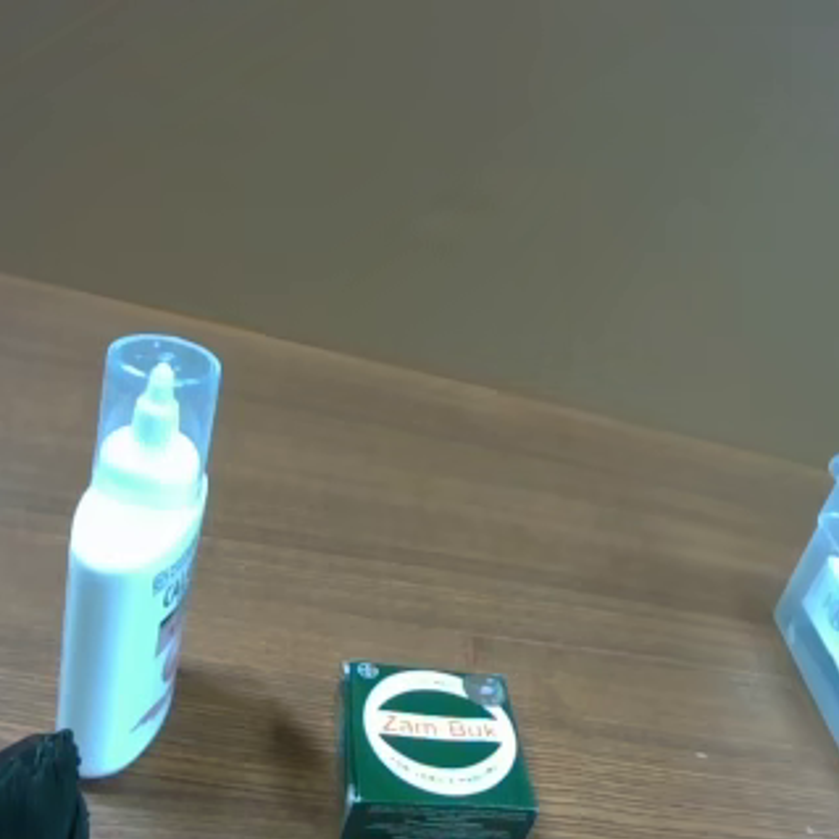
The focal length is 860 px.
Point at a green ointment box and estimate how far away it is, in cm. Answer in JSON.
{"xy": [430, 732], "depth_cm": 29.5}
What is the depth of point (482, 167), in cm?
55.8
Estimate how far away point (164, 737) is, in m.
0.294
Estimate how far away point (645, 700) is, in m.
0.388
